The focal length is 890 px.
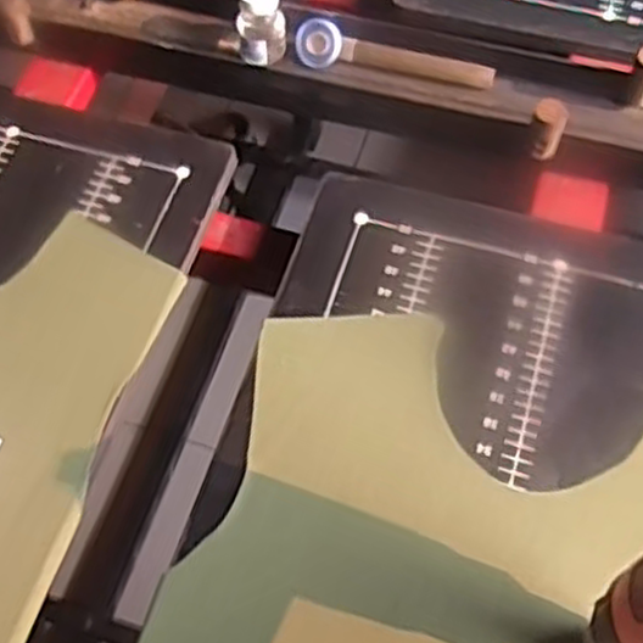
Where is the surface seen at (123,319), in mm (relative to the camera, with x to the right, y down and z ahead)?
(-148, -2, 667)

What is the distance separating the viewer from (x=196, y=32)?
2.685 ft

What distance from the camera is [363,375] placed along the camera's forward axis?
65.3 centimetres

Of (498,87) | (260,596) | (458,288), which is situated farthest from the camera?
(498,87)

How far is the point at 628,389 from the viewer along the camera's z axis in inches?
24.26

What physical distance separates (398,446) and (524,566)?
0.11 metres

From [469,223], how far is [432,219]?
1.15 inches

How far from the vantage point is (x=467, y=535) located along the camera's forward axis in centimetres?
59.3

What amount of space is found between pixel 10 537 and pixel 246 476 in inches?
6.36

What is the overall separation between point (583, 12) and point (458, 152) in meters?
0.33

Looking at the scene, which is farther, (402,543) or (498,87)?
(498,87)

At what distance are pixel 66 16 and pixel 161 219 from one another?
254 mm

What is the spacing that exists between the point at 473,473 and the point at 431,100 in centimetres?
32.4

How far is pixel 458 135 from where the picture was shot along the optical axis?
1.09 meters

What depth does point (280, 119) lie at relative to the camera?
168.2cm

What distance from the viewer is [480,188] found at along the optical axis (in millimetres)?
1098

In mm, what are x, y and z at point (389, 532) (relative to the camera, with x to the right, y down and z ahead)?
(45, 140, 598)

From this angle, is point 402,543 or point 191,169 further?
point 191,169

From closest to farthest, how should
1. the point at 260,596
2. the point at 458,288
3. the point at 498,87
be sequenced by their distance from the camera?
the point at 260,596 < the point at 458,288 < the point at 498,87

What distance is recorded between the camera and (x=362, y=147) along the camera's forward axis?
1.71 m

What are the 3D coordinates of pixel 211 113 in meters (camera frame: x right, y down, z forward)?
(-0.212, -0.400, 1.705)

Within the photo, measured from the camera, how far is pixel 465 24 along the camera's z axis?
31.50 inches
